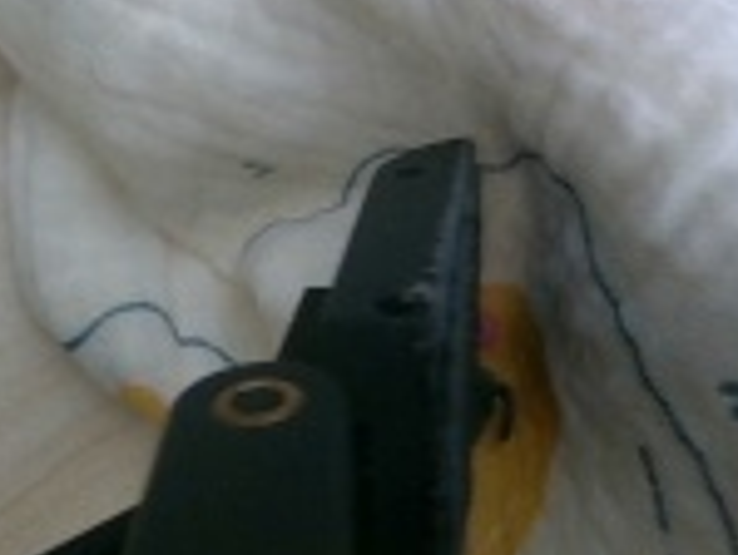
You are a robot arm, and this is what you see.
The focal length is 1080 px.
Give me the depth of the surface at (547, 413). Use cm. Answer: 9.6
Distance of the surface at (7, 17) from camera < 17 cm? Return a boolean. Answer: true
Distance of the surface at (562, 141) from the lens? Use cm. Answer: 8.5
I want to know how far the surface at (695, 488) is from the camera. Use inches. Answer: 3.4
